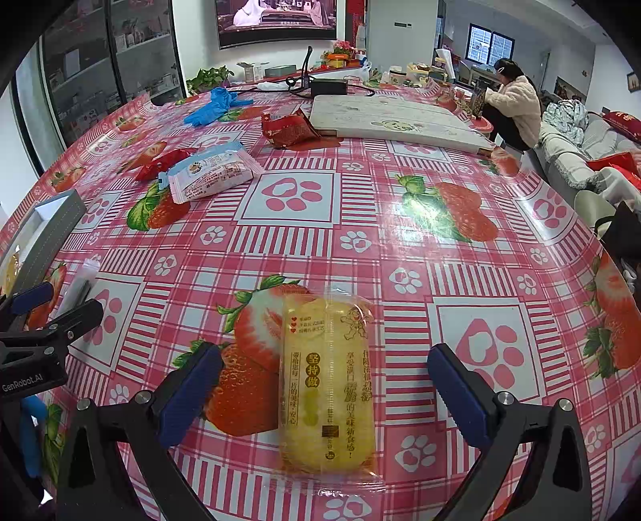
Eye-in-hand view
The 3D distance between the surface at (x=199, y=177) and the surface at (x=244, y=253) comes to 0.092 m.
Along the camera's viewing axis, the surface at (x=279, y=350) is 0.114 m out.
Looking at the surface at (x=463, y=235) and the surface at (x=386, y=415), what sits nearer the lens is the surface at (x=386, y=415).
The range from the camera to the surface at (x=199, y=177) is 0.178 m.
